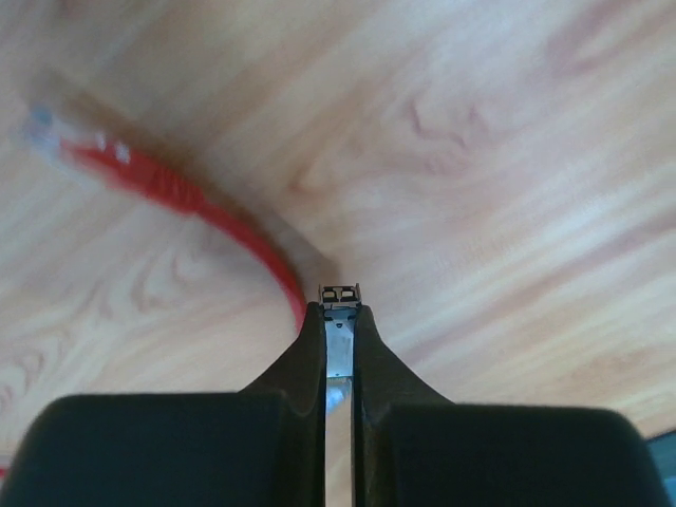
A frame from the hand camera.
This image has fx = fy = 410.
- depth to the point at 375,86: 4.3 in
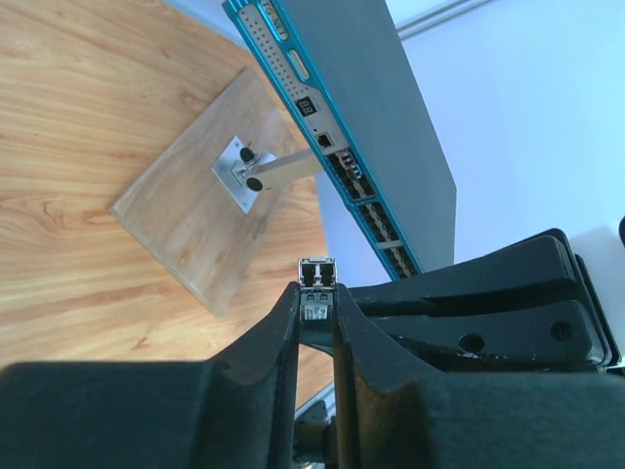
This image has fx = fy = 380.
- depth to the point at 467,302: 6.5 in
